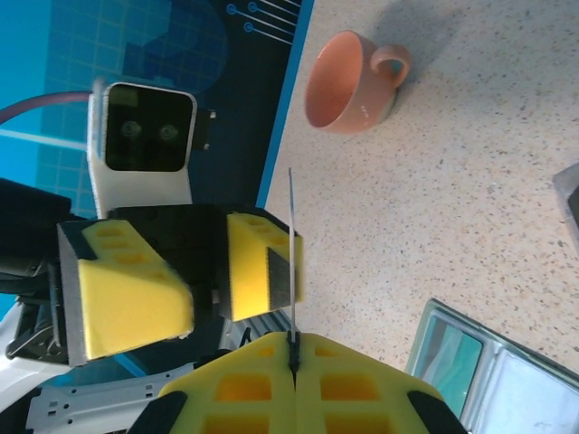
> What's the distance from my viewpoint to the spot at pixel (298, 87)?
In this image, the depth of the spot at pixel (298, 87) is roughly 67 centimeters.
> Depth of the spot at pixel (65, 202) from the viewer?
The spot at pixel (65, 202) is at a depth of 23 centimeters.
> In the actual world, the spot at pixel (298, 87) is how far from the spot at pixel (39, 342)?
The straight-line distance between the spot at pixel (298, 87) and the spot at pixel (39, 342) is 57 centimeters.
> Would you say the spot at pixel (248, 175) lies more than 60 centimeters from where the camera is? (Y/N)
Y
